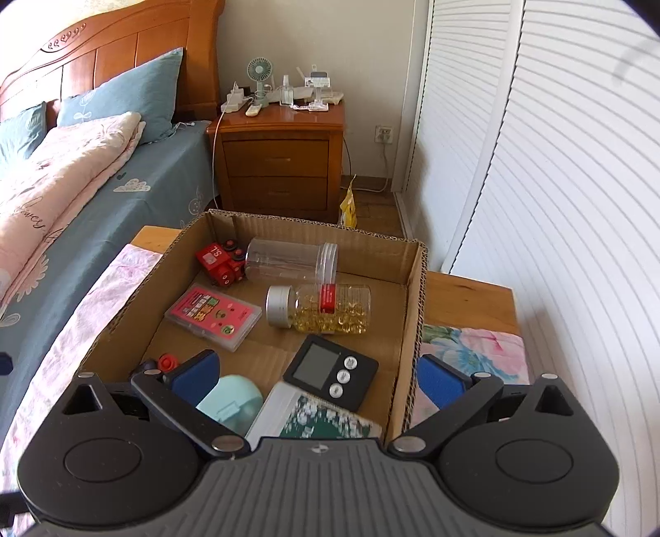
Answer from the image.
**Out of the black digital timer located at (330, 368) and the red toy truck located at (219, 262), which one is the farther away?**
the red toy truck

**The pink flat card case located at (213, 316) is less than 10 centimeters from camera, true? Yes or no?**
no

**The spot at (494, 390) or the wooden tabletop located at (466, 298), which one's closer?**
the spot at (494, 390)

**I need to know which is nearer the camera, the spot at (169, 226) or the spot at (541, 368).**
the spot at (541, 368)

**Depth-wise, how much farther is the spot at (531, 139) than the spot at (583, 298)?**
about 9.2 centimeters

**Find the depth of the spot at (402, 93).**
about 112.9 centimeters

